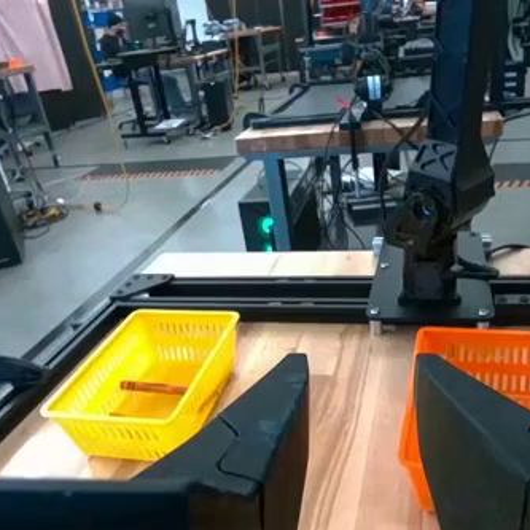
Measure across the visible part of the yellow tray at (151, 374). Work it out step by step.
Real span ≈ 16.9 cm
Edges: (83, 452), (225, 310)
Span in pixels = sqrt((225 - 83)^2 + (452 - 310)^2) = 201 px
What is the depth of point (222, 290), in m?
0.639
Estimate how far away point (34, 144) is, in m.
5.355
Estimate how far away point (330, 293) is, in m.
0.601
